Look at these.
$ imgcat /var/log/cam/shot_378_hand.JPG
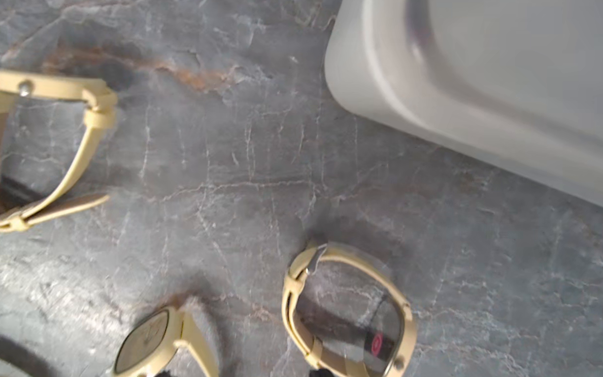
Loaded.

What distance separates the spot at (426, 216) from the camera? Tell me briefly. Roughly 17.7 centimetres from the viewpoint.
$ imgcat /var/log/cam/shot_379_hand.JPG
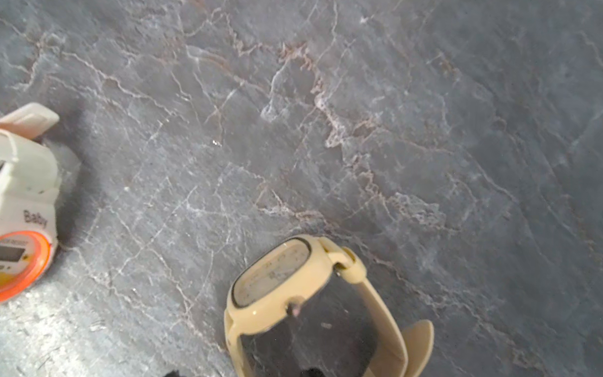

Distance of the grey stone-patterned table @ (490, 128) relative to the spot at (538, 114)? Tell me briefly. Best guess: 1.9 centimetres.
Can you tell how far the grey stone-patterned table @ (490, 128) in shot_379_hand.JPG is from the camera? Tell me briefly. It's 13.9 centimetres away.
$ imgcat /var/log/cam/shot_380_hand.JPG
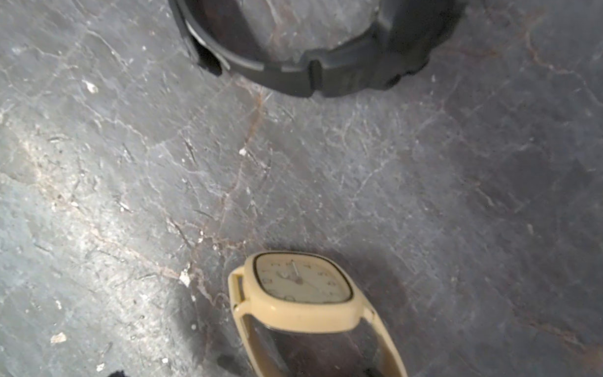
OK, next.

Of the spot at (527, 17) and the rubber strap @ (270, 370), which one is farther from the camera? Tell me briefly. That would be the spot at (527, 17).
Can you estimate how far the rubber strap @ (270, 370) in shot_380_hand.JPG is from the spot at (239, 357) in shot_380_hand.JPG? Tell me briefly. Roughly 2.1 centimetres in a straight line.
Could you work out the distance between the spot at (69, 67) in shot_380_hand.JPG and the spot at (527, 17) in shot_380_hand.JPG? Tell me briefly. It comes to 15.5 centimetres.
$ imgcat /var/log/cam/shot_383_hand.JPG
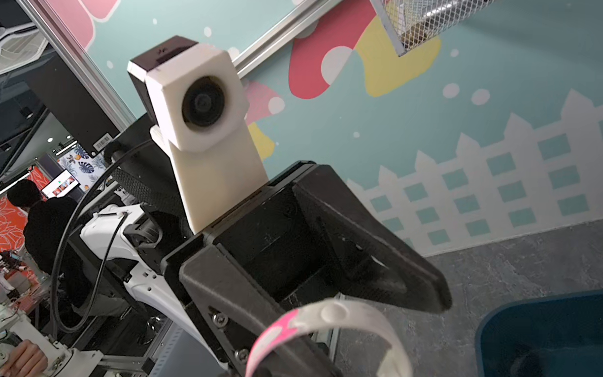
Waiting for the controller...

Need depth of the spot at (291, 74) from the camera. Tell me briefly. The spot at (291, 74) sits about 55.6 centimetres away.
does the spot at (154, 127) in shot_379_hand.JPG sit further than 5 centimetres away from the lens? Yep
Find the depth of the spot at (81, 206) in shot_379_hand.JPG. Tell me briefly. 10.7 centimetres.
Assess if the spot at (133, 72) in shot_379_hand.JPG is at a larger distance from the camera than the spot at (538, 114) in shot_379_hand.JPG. Nope
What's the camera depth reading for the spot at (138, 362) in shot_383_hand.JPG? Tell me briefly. The depth is 76.8 centimetres.
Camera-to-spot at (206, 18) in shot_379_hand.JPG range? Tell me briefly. Its depth is about 11.9 centimetres.
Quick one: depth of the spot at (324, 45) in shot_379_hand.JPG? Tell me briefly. Depth: 12.8 centimetres.
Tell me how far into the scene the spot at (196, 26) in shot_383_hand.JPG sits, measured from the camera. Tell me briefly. It's about 54.9 centimetres away.
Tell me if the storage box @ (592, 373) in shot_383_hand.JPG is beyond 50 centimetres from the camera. Nope
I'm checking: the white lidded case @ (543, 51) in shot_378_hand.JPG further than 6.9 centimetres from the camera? Yep
